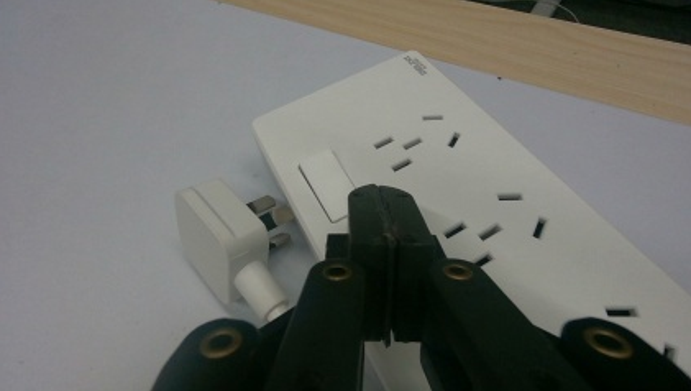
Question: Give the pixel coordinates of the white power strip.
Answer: 491,163

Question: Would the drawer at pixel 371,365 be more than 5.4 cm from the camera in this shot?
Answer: can't see any drawer

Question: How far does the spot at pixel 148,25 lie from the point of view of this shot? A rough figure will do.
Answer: 25 cm

